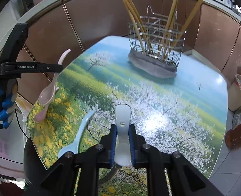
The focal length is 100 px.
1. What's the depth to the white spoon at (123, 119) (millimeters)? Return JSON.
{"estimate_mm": 121}
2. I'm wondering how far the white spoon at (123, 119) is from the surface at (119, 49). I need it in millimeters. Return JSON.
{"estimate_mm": 334}
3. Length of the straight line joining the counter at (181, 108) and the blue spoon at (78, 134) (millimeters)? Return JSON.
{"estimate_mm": 249}
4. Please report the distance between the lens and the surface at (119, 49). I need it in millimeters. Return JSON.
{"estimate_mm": 372}
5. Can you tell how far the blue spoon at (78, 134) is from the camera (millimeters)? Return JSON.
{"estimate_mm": 205}
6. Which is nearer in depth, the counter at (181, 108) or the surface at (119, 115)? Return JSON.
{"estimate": "surface at (119, 115)"}
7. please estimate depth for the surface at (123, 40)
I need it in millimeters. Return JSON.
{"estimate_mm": 411}
